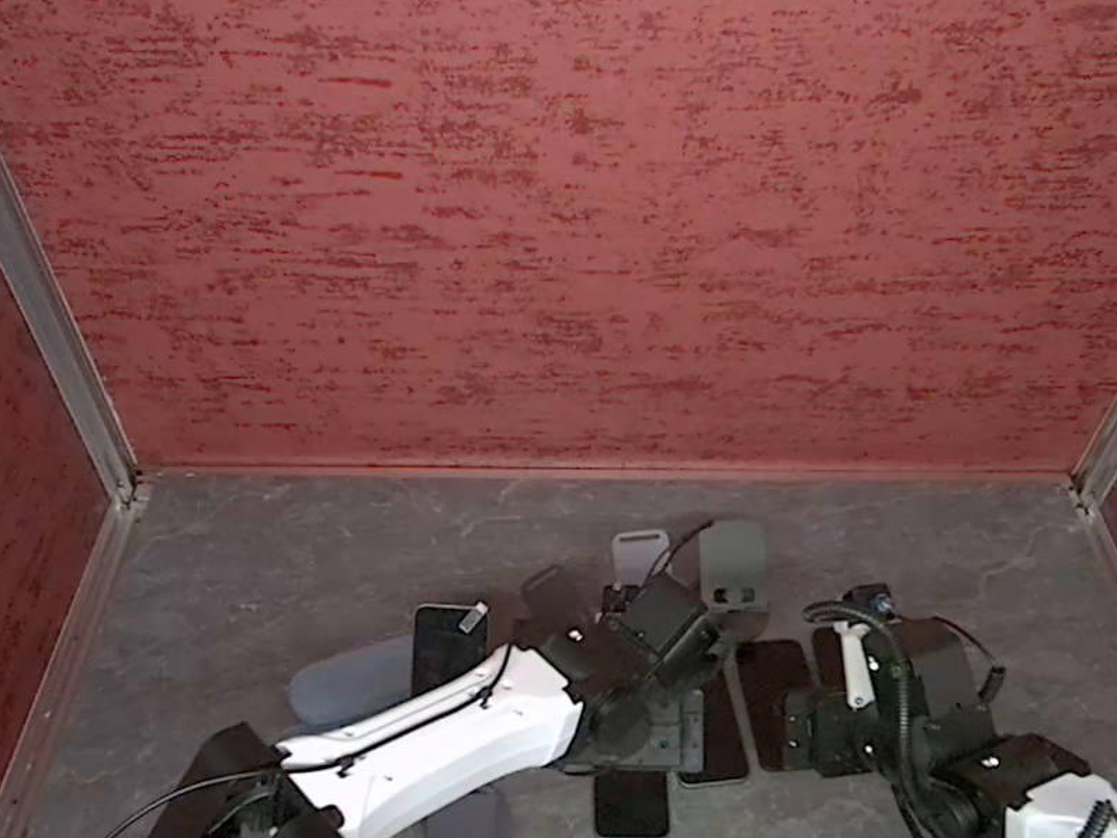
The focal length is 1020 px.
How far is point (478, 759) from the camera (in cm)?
56.7
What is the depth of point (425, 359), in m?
1.131
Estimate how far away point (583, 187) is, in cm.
96.9
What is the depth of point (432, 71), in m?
0.880
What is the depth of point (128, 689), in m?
1.046
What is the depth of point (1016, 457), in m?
1.258
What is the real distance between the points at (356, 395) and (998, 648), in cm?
76.4
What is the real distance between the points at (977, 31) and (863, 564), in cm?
53.6
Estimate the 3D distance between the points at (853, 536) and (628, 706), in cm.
62.2
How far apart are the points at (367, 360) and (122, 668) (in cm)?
41.9
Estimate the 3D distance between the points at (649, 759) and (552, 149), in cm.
55.7
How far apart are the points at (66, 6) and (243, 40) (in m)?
0.146
